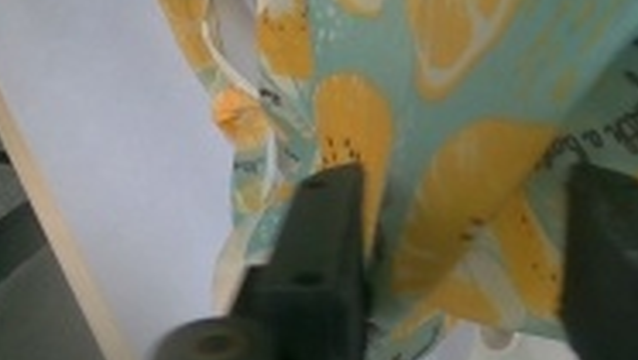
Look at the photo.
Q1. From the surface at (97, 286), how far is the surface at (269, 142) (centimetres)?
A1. 11.9

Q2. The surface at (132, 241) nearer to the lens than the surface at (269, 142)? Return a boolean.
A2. false

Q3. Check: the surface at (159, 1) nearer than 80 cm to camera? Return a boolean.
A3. true

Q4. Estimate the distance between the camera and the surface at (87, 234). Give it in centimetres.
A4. 36.3

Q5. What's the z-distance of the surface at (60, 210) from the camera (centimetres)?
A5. 36.9

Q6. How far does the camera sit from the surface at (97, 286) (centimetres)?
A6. 35.9

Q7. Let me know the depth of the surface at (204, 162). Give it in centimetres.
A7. 34.5

